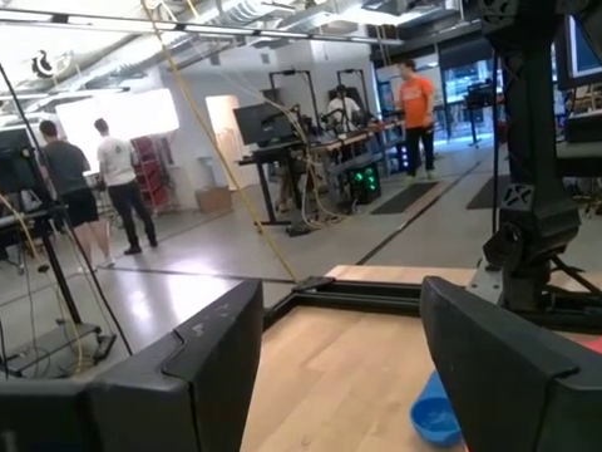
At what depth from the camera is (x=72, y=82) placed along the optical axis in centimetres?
507.4

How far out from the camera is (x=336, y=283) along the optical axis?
74.2 centimetres

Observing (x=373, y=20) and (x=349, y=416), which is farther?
(x=373, y=20)

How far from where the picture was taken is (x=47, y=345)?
2.83 m

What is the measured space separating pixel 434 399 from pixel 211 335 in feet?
1.26

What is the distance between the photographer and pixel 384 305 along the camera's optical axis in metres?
0.63

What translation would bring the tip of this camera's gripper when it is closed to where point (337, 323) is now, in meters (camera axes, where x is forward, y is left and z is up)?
(0.526, -0.047, -0.132)

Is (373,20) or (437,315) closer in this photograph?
(437,315)

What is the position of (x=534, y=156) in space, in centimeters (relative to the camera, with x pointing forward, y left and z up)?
(44.5, -25.9, 7.7)

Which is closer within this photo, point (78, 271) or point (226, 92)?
point (78, 271)

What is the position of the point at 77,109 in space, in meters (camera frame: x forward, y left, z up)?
(4.927, 2.710, 1.406)

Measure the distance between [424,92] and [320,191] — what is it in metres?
1.77

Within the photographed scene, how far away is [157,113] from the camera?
541.6cm

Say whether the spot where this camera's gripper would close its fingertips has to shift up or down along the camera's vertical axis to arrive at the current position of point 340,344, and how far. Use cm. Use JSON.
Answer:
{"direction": "down", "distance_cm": 14.8}

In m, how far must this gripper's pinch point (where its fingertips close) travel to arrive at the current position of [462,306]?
0.03

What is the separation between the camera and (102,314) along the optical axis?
3275 millimetres

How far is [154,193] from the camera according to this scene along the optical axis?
5.58m

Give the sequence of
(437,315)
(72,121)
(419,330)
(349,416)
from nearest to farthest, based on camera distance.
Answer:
(437,315) → (349,416) → (419,330) → (72,121)

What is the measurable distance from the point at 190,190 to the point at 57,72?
2.15 meters

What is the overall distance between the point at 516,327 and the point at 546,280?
1.690 ft

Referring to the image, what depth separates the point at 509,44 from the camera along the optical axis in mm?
422

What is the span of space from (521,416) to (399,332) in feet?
1.74

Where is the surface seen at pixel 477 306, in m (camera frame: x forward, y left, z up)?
(0.085, -0.037, -0.017)

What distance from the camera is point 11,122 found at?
4662 mm

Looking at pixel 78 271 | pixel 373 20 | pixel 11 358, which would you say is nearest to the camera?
pixel 11 358

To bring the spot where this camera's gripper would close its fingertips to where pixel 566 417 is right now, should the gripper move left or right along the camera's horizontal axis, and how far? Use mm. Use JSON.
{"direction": "right", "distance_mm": 25}

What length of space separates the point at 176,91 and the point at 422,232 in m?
3.89
